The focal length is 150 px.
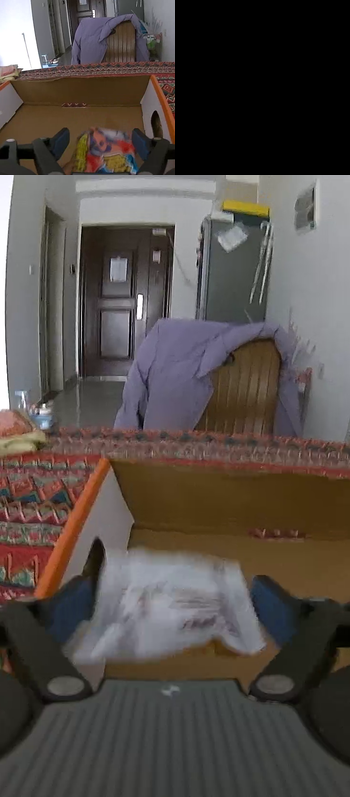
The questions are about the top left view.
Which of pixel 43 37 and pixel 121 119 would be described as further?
pixel 43 37

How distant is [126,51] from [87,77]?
2.748 ft

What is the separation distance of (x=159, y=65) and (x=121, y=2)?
256.9cm

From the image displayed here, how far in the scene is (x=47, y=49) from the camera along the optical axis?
3090 millimetres

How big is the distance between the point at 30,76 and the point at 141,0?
9.026 ft

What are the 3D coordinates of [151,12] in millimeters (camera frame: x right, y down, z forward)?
(977, -1218, 2052)

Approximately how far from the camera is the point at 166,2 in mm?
1361

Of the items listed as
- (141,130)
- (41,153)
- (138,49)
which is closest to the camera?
(41,153)

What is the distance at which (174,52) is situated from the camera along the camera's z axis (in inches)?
53.16

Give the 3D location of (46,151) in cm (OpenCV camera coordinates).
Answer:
(-2.3, 3.5, 7.6)

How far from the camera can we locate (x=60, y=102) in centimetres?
33.9

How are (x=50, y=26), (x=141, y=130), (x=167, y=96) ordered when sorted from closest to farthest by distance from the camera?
(x=141, y=130), (x=167, y=96), (x=50, y=26)

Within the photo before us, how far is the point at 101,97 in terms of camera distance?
1.029ft

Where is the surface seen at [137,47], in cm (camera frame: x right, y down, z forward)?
(35.7, -29.3, 103.5)

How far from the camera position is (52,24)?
132.70 inches

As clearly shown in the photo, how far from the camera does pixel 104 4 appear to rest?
4.07 metres

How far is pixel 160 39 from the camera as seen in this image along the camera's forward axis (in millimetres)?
1735

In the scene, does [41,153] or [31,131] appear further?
[31,131]

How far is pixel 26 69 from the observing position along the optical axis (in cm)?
285.0

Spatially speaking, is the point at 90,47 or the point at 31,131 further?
the point at 90,47

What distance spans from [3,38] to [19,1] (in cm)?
78.5

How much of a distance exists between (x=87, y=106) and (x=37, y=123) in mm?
112

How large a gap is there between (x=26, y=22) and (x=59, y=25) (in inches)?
56.55
